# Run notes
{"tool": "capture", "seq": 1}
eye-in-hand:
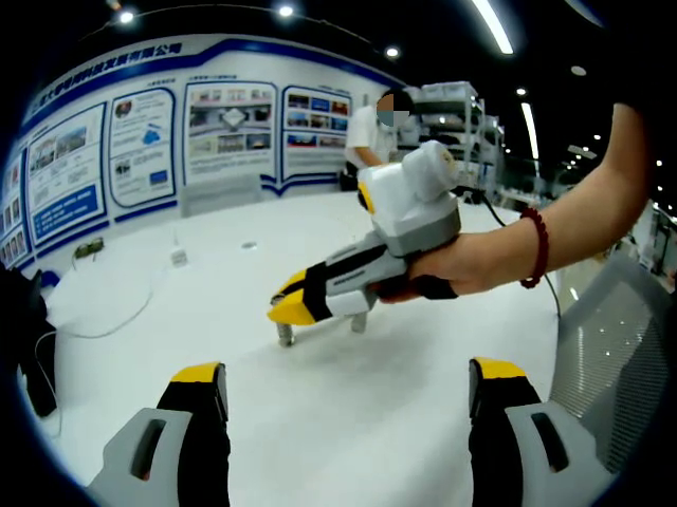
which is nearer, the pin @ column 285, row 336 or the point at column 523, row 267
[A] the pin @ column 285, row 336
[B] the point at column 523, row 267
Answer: B
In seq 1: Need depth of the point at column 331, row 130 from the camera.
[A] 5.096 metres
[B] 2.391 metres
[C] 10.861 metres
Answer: B
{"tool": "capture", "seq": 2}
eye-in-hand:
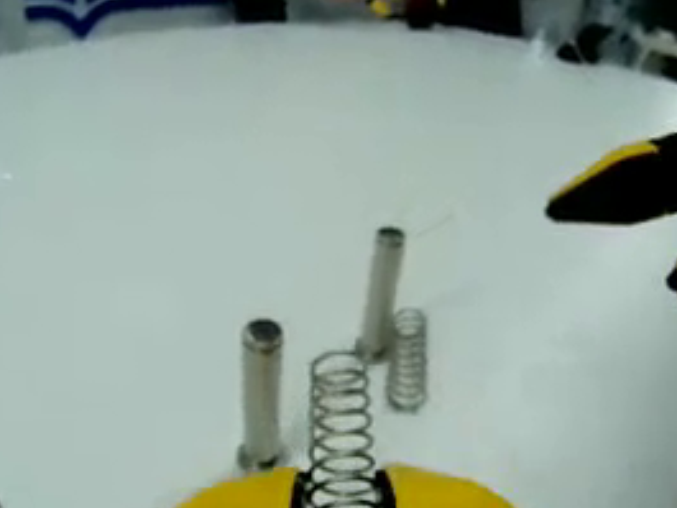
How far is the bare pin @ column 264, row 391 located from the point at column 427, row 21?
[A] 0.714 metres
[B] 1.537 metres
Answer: B
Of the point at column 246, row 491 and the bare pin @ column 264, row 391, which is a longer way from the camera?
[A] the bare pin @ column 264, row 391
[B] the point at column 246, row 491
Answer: A
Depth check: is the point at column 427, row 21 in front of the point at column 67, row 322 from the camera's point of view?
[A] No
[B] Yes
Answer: A
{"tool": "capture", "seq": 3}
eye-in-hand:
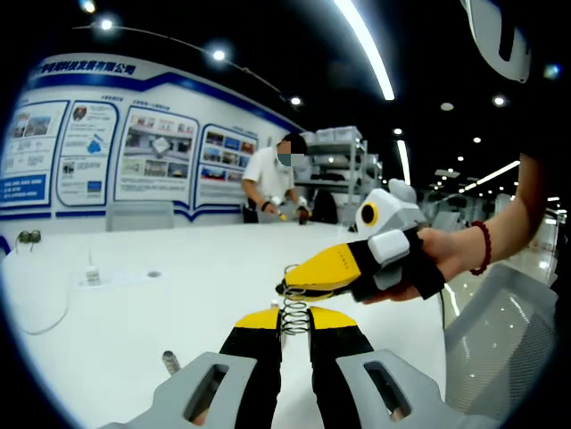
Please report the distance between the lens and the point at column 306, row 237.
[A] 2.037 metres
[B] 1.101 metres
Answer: B
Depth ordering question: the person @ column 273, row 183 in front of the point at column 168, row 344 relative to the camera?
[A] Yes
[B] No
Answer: B
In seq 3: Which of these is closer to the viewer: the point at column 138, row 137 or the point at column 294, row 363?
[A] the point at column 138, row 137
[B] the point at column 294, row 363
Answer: B
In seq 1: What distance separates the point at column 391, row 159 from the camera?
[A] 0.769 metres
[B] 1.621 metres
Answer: B
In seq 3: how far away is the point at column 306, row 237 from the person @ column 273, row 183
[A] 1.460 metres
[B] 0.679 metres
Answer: B
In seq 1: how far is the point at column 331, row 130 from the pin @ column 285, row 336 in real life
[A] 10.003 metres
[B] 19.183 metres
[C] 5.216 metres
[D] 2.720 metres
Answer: D
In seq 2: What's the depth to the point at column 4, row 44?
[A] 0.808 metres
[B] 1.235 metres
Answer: A
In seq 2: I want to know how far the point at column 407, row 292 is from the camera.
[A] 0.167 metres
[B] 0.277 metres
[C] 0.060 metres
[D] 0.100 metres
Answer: B
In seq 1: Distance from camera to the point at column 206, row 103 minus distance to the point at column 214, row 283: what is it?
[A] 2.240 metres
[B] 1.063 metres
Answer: B
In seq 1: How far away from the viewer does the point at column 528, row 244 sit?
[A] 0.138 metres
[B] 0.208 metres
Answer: A
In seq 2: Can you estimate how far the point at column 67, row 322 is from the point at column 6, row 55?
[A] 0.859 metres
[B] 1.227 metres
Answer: A
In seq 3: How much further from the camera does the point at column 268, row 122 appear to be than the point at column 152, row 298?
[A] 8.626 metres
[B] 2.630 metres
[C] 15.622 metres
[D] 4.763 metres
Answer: B
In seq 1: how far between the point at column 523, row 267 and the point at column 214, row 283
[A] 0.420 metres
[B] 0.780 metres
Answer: A
